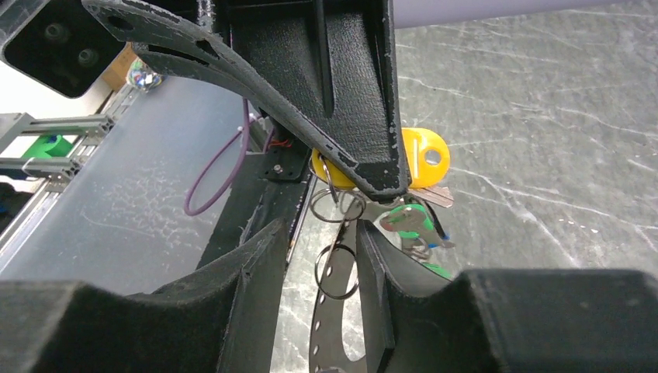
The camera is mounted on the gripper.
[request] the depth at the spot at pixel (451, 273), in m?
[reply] Around 0.353 metres.
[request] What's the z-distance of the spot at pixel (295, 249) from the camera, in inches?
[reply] I'd estimate 16.7 inches.
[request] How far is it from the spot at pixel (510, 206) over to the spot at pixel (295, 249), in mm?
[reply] 258 millimetres
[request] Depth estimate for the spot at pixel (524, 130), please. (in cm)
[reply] Around 43.0 centimetres.
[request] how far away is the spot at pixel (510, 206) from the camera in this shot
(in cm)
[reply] 37.7 centimetres or so.
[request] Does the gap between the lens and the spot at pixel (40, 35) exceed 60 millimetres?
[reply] Yes
